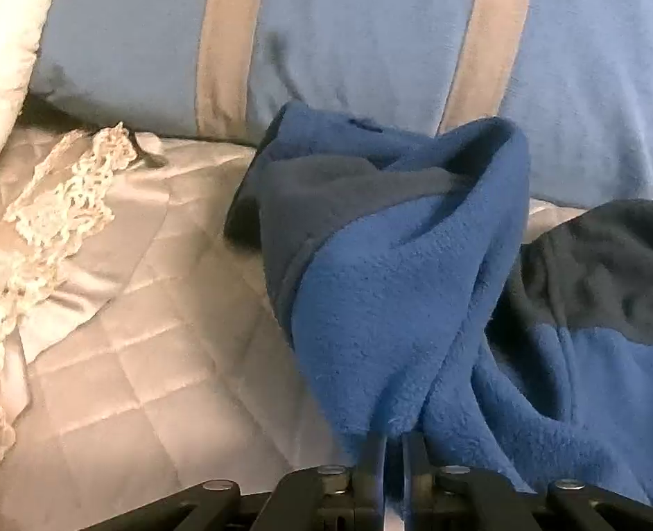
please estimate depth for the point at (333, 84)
15.0 in

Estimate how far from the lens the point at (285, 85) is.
15.0 in

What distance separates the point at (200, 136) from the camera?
16.4 in

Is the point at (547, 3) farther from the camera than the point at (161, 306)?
yes

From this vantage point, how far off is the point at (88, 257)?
11.9 in

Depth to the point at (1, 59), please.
11.6 in

